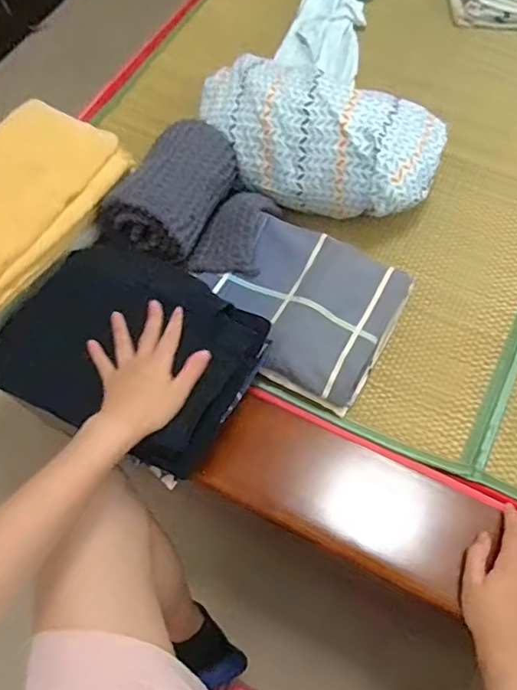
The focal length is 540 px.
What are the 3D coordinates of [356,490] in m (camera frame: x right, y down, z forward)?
(0.111, 0.164, 0.591)

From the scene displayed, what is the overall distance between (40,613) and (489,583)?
1.352ft

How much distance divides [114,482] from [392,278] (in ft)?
1.324

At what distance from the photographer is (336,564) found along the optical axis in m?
0.993

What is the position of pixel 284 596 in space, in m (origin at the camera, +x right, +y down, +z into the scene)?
(0.049, 0.476, 0.982)

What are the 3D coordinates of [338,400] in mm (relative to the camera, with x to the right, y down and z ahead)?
(93, 66, 619)

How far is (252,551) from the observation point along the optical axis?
99.3cm

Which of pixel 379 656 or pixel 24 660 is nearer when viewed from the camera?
pixel 24 660

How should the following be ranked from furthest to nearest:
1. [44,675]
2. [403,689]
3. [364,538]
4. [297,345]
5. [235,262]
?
[403,689] → [235,262] → [297,345] → [364,538] → [44,675]

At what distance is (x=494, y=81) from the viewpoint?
41.29 inches

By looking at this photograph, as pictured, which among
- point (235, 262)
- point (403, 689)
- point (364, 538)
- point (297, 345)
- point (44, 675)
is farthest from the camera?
point (403, 689)

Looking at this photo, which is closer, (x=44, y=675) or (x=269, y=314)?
(x=44, y=675)

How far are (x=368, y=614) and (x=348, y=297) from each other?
0.644 m

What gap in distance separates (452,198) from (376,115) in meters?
0.189

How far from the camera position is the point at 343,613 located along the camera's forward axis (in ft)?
3.180

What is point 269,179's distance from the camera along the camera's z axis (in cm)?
74.9

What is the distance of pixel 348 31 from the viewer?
3.115ft

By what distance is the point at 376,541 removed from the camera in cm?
57.0

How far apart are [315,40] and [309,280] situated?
1.717ft

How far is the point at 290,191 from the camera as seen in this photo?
0.740 meters

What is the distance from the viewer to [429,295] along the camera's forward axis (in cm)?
71.5

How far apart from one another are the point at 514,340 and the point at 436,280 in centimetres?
13.0

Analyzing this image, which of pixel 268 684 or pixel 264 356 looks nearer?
pixel 264 356
